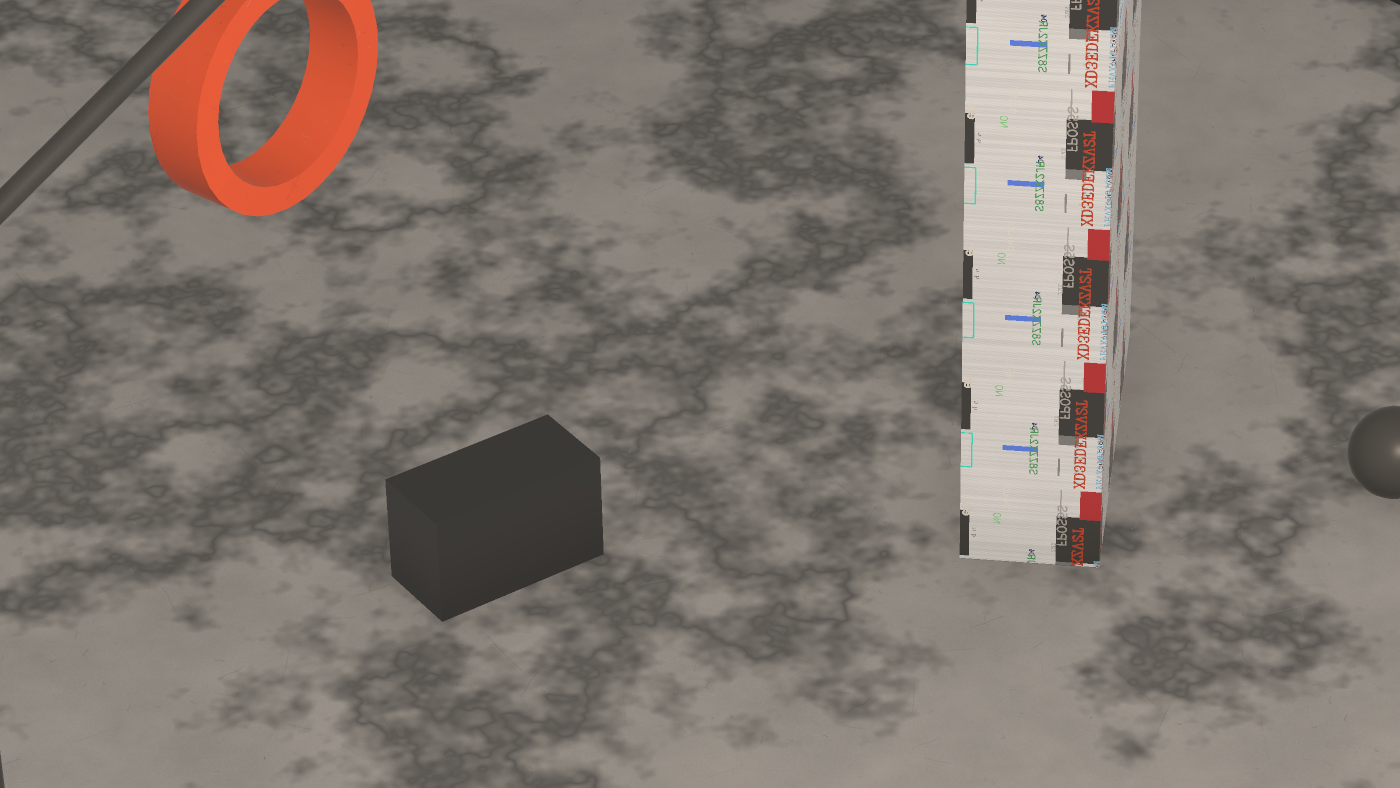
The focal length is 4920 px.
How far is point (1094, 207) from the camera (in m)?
1.965
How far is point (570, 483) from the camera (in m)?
2.049
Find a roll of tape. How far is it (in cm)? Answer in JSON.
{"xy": [302, 132], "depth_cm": 184.1}
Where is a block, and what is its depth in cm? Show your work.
Location: (495, 517)
Opposite edges: (391, 559), (600, 475)
Size in pixels = sqrt((600 - 391)^2 + (559 - 475)^2) = 225 px
True size: about 9.5 cm
Distance = focal length * true size / size in pixels = 4920 * 9.5 / 225 = 207.7 cm
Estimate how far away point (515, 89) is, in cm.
240.2
